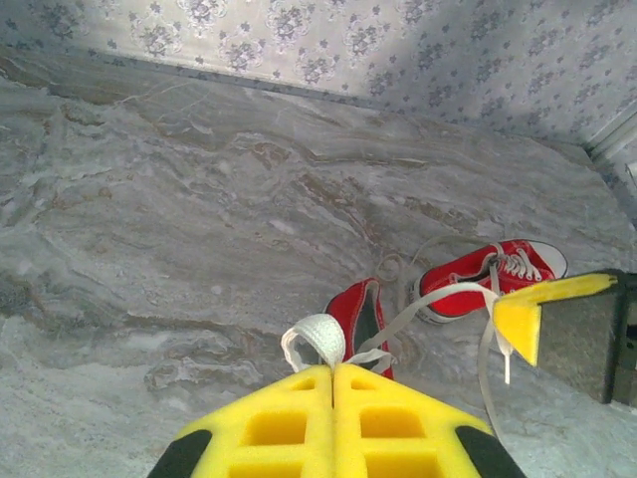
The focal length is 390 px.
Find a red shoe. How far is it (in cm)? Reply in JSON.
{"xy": [356, 309], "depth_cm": 37.8}
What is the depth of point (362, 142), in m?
0.608
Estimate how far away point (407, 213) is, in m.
0.556
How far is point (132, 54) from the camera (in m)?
0.552
